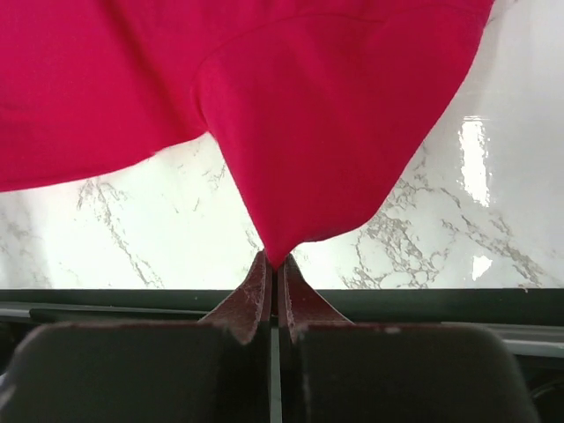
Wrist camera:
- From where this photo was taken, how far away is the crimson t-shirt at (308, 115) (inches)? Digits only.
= 7.9
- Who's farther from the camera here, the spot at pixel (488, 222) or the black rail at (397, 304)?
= black rail at (397, 304)
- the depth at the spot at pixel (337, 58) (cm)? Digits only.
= 19.9
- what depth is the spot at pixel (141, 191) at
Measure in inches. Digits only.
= 12.5
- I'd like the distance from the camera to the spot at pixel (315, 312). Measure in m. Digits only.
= 0.083
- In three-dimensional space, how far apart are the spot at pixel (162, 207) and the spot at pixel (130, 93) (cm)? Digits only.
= 9.9
